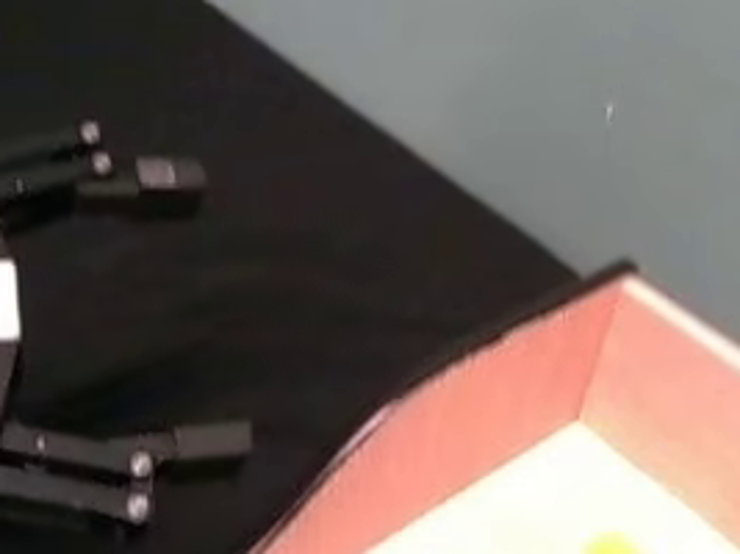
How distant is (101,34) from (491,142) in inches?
10.33

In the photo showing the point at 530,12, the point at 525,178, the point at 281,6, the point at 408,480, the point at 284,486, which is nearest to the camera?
the point at 408,480

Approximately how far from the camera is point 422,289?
1.670 ft

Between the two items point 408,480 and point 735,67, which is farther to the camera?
point 735,67

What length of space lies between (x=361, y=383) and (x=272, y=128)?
201 mm

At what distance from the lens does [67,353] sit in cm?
44.9

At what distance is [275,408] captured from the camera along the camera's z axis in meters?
0.439

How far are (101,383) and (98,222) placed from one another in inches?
4.34

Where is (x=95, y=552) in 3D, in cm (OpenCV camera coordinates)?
(-9.3, 9.4, 36.9)

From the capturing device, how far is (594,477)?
0.306 metres

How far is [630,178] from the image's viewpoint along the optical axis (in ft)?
1.628

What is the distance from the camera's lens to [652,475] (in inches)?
11.99

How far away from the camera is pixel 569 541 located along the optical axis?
287 millimetres

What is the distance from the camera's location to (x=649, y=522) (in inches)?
11.59

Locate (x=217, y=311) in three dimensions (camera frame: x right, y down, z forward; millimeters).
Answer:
(-67, 16, 482)

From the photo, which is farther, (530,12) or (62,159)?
(530,12)

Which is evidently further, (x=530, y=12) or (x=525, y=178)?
(x=525, y=178)

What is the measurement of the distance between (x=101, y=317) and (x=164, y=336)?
0.097 ft

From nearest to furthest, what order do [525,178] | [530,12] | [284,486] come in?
[284,486] < [530,12] < [525,178]

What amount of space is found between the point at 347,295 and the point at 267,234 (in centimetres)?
5.7

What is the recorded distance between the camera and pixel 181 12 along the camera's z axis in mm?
708

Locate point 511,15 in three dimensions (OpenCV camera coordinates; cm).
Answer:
(6.7, -12.3, 52.2)

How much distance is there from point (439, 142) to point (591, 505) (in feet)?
1.082
